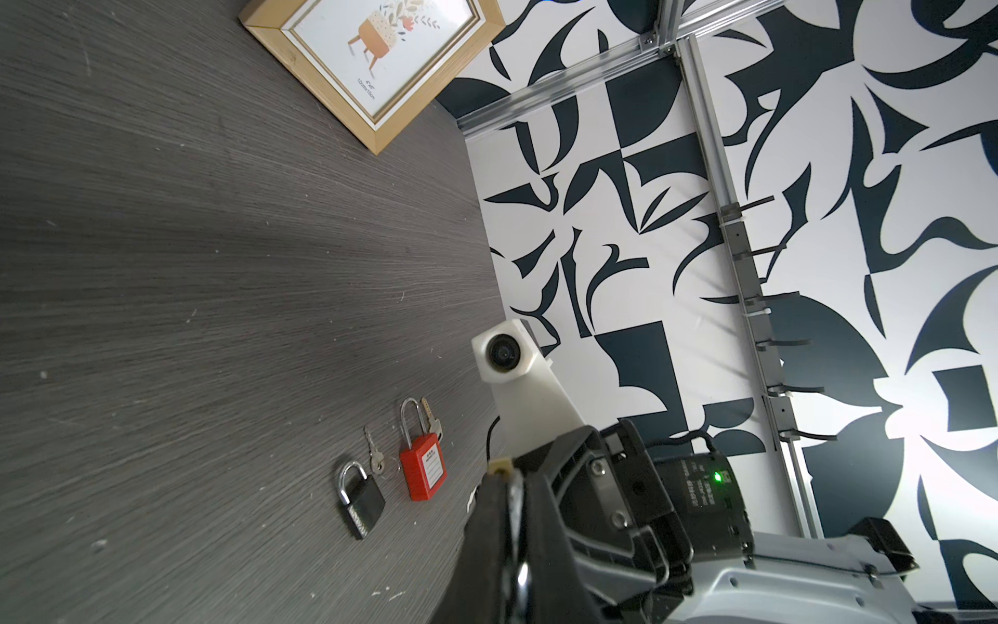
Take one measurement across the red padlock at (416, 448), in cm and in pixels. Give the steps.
Real size ≈ 3.8 cm
Edge pixels: (400, 453), (438, 443)
Size in the image = √((438 - 400)² + (453 - 443)²) = 39 px
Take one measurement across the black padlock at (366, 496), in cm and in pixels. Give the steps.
Real size ≈ 2.9 cm
Edge pixels: (343, 504), (380, 492)
Size in the image = √((380 - 343)² + (504 - 492)²) = 39 px
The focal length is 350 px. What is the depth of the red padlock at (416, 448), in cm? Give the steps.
Distance from the camera = focal length × real size / size in the image = 350 × 3.8 / 39 = 34.1 cm
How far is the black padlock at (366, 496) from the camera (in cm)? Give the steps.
Distance from the camera = focal length × real size / size in the image = 350 × 2.9 / 39 = 26.0 cm
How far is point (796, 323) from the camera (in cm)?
61.5
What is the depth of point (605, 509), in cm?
16.2
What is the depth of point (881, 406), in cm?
58.5
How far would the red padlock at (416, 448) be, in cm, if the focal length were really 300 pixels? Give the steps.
Distance from the camera = focal length × real size / size in the image = 300 × 3.8 / 39 = 29.2 cm
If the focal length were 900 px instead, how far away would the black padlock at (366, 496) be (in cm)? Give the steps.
Distance from the camera = focal length × real size / size in the image = 900 × 2.9 / 39 = 66.9 cm
